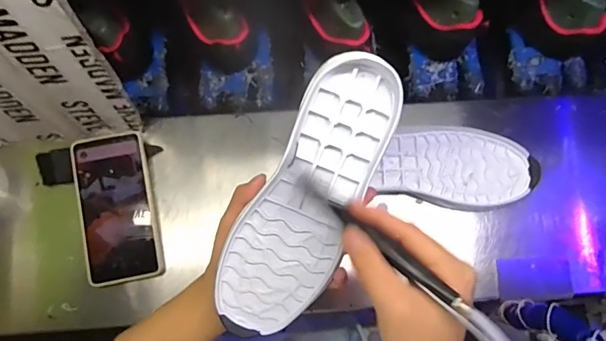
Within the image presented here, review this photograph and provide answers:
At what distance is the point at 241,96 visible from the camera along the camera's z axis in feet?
1.926

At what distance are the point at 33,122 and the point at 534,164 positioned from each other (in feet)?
1.901

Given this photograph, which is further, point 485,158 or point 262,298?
point 485,158

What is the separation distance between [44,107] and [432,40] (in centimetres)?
47.3

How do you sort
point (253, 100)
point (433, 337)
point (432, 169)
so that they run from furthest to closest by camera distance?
point (253, 100), point (432, 169), point (433, 337)

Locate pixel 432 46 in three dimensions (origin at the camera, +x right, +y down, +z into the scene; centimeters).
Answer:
(17.4, -16.5, 59.7)

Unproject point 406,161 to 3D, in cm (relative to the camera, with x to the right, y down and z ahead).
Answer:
(12.3, -1.0, 52.0)

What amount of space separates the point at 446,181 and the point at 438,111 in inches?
3.76

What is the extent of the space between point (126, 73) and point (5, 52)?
0.587 ft

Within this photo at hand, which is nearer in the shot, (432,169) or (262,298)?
(262,298)

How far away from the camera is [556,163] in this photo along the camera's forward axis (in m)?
0.536

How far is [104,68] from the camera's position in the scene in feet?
1.399

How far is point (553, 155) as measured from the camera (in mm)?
537

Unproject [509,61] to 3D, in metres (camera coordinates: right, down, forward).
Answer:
(0.288, -0.151, 0.617)

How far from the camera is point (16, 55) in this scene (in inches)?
15.54

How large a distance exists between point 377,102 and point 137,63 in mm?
362

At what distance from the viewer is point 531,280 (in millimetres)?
493

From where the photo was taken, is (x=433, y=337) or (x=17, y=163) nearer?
(x=433, y=337)

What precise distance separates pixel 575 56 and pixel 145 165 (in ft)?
1.923

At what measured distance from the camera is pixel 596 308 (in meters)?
0.534

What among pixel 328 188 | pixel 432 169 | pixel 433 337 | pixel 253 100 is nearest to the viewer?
pixel 433 337

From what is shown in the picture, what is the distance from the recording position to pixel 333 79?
1.170ft

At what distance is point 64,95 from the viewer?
0.459 meters
